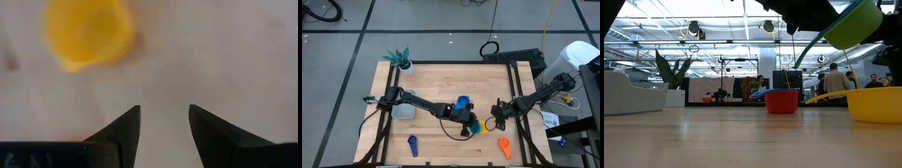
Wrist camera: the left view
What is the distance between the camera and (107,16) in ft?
0.55

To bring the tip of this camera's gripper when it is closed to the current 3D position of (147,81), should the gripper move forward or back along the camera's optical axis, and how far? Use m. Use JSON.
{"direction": "forward", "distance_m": 0.057}

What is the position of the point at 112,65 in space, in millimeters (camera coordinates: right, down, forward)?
(-42, -23, 172)

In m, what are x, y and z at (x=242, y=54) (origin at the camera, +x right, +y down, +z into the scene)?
(0.090, -0.030, 0.145)

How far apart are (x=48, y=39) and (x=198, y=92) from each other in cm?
18.8

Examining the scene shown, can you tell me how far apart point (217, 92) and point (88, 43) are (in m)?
0.15

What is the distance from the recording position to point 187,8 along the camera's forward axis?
15.0cm

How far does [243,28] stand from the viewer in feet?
0.47

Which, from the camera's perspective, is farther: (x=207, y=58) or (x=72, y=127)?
(x=72, y=127)

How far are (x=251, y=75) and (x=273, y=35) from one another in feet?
0.13

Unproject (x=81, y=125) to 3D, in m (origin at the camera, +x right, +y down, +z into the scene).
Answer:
(-0.086, 0.051, 0.189)

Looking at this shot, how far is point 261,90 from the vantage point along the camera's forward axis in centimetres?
14.5

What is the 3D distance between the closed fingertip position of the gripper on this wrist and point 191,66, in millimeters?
68

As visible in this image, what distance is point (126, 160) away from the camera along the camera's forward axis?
0.225 ft

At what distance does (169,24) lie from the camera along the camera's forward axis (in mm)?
155

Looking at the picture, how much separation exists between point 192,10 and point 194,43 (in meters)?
0.03

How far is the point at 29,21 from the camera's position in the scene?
18.6cm

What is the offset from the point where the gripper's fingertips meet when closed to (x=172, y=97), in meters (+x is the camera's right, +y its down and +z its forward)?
(0.013, -0.006, 0.054)

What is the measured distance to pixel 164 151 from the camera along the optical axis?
0.17 metres

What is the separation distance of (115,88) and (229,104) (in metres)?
0.12

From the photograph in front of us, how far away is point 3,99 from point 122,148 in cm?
24.3

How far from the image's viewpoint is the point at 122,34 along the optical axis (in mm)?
165

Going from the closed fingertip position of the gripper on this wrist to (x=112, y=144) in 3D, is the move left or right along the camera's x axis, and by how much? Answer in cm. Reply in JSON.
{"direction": "left", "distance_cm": 2.4}

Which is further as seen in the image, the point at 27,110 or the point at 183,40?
the point at 27,110
